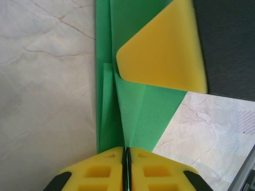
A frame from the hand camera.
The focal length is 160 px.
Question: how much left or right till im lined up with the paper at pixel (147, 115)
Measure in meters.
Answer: For the paper at pixel (147, 115): 0.015 m right.

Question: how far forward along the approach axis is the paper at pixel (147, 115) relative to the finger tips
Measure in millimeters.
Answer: Approx. 27 mm.

